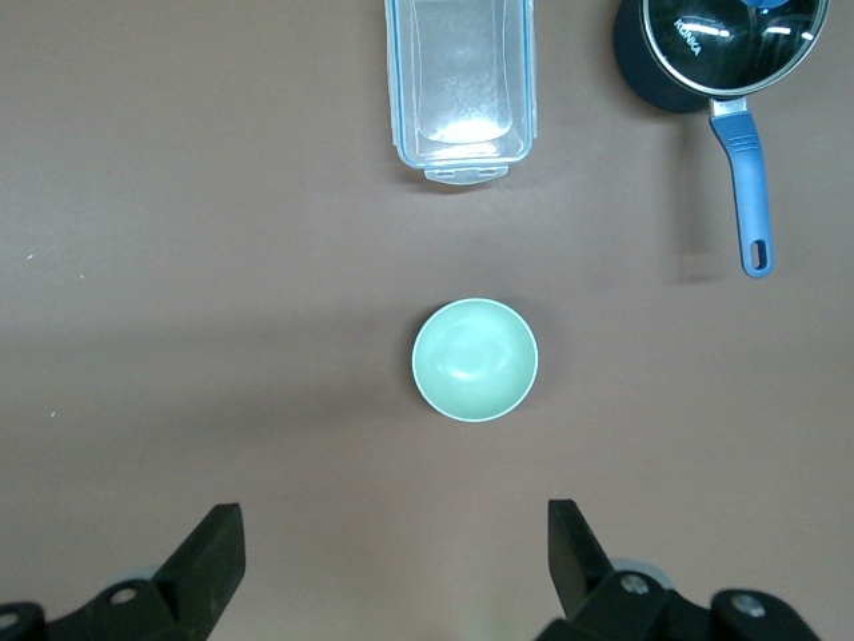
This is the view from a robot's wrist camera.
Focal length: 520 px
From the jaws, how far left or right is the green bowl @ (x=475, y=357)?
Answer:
Around 6.7 centimeters right.
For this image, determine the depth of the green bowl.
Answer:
About 59.6 centimeters from the camera.
